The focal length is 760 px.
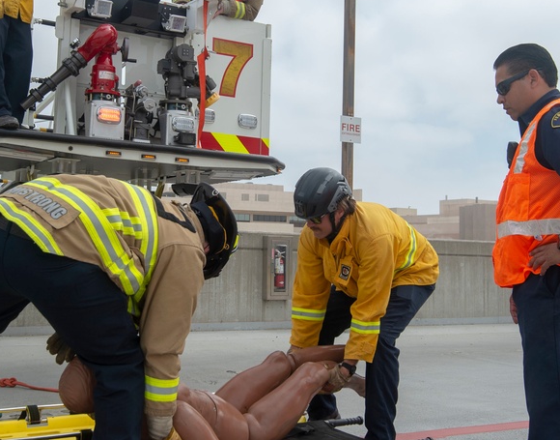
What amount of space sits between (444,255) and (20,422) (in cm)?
902

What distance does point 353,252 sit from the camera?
4.18m

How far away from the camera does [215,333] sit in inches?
380

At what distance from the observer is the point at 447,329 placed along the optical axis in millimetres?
11513

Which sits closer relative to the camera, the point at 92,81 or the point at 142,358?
the point at 142,358

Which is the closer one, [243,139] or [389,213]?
[389,213]

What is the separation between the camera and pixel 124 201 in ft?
10.0

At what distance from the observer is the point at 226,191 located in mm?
71144

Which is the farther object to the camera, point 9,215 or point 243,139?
point 243,139

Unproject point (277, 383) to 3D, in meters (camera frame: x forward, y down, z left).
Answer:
(4.22, 0.89, 0.01)

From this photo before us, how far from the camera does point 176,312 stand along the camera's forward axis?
3042mm

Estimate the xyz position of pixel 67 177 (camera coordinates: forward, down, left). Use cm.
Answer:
(317, -18, 89)

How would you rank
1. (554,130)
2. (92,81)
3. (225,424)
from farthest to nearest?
(92,81) → (225,424) → (554,130)

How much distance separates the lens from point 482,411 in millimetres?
5743

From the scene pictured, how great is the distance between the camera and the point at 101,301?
296 cm

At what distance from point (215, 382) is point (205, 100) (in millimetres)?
2327

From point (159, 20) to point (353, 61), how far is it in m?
6.33

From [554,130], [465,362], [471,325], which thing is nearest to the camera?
[554,130]

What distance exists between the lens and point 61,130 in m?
5.54

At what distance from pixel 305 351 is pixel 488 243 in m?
9.30

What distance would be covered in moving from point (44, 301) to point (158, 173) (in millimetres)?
3177

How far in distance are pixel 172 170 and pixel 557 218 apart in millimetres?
3536

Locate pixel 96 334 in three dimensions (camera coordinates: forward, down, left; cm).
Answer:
(297, 44, 72)
